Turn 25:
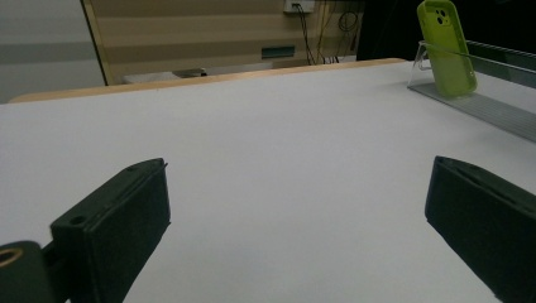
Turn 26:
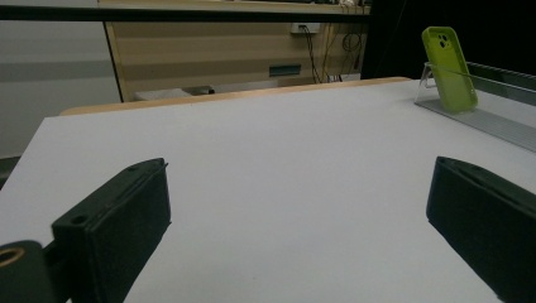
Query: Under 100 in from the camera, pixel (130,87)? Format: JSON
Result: {"result": true}
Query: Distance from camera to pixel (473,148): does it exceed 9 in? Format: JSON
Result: {"result": true}
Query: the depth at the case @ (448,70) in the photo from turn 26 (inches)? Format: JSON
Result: {"result_in": 17.2}
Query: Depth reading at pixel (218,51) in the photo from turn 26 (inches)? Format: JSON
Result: {"result_in": 56.3}
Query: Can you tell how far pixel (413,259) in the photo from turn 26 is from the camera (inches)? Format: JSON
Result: {"result_in": 7.8}
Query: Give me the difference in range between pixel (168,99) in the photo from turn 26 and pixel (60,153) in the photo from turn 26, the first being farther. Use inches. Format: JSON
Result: {"result_in": 8.4}
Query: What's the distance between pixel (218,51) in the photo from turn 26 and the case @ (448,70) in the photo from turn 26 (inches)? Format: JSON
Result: {"result_in": 47.3}
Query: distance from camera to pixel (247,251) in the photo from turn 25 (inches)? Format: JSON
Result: {"result_in": 7.0}
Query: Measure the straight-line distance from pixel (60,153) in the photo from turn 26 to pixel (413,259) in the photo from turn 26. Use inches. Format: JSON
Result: {"result_in": 14.3}
